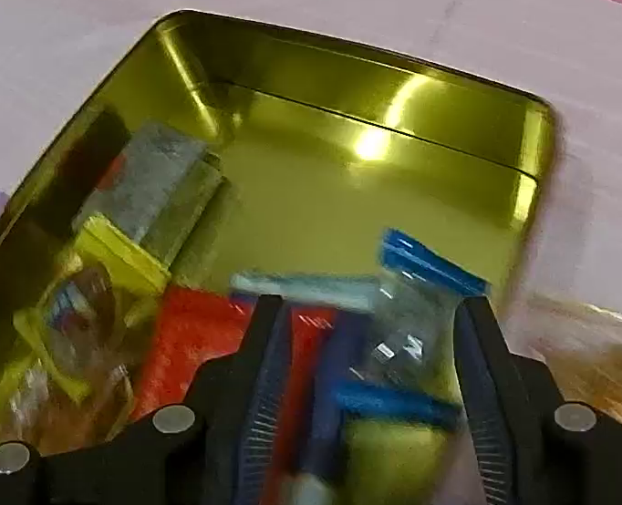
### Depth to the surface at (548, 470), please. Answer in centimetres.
7.2 cm

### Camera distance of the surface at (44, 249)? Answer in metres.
0.214 m

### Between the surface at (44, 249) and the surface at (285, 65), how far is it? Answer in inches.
4.9 in

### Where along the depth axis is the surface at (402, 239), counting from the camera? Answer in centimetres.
18.8 cm

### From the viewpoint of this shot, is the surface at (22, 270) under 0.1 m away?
nope

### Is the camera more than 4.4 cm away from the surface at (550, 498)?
yep

